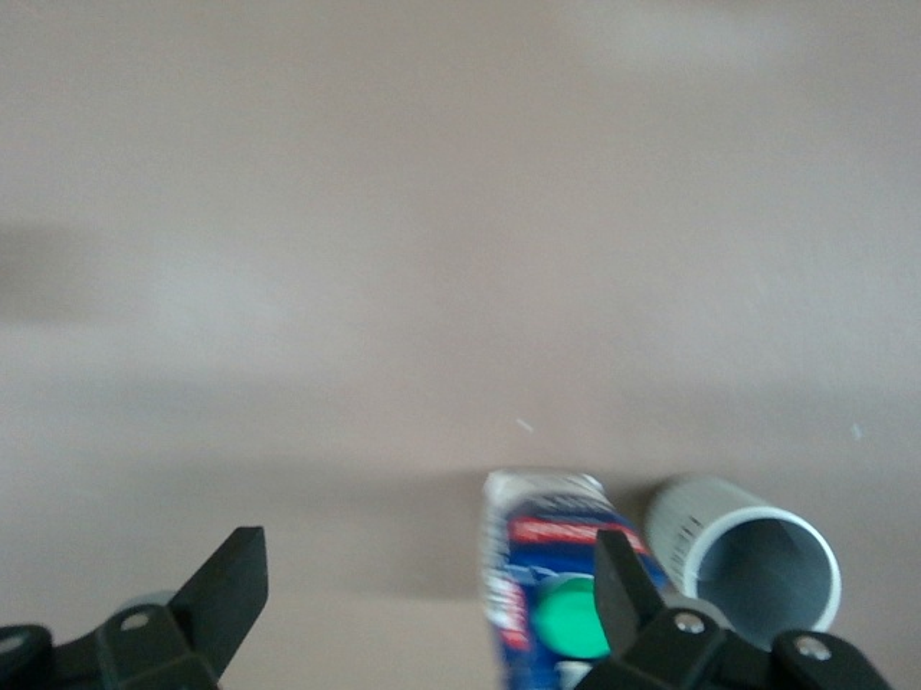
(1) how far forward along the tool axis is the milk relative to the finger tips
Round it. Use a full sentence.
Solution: Moving straight along its axis, the tool tip reaches the level of the milk after 8 centimetres.
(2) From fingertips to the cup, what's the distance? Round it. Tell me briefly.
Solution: Straight-line range from the fingertips to the cup: 31 centimetres.
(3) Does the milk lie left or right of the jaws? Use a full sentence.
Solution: Aligning the TCP with the milk requires a shift to the right.
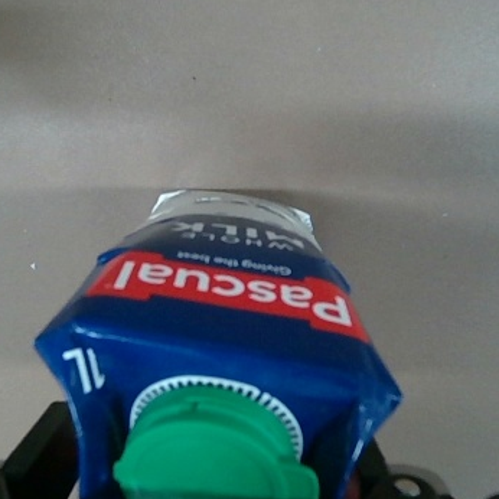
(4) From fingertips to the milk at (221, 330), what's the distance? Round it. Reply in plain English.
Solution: Straight-line range from the fingertips to the milk at (221, 330): 7 centimetres.
